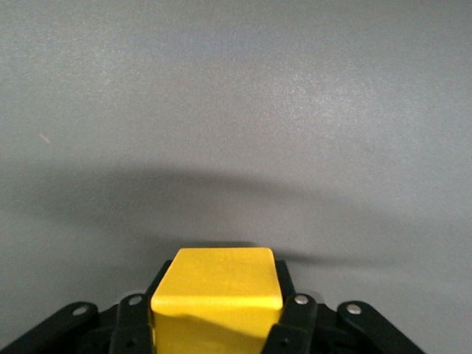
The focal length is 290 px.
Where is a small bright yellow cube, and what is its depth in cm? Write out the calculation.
Pixel: (217, 302)
Endpoints: (151, 300), (282, 300)
Span in pixels = 282 - 151 = 131 px
Physical span ~ 5.2 cm
Depth = focal length * physical span / span in pixels = 290 * 5.2 / 131 = 11.5 cm
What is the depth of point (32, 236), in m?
0.169
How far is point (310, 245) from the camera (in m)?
0.171
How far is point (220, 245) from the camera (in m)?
0.170
